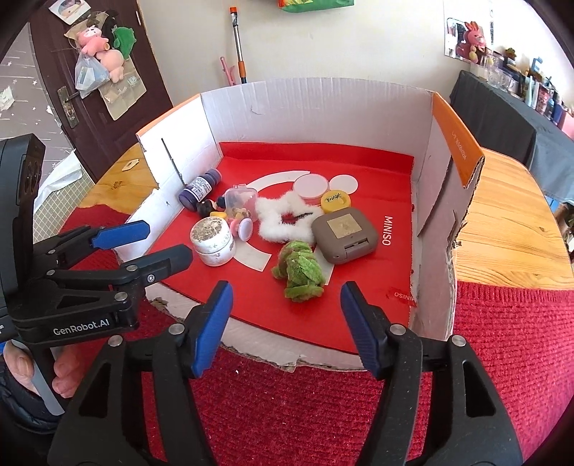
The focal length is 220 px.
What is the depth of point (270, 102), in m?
0.222
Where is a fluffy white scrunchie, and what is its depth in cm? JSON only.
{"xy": [283, 220], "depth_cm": 20.7}
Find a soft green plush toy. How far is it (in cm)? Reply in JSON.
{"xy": [300, 271], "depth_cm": 14.6}
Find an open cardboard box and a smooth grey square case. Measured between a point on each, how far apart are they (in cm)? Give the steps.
Open cardboard box: pixel (323, 107), depth: about 20.8 cm
Smooth grey square case: pixel (344, 234), depth: about 17.0 cm
Offset in the image plane: about 13.4 cm
Depth offset = 20.8 - 17.0 = 3.8 cm
Straight-line distance = sqrt(offset in the image plane^2 + depth offset^2) = sqrt(13.4^2 + 3.8^2) = 13.9 cm
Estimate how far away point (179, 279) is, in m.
0.185
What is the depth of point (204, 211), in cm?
22.3
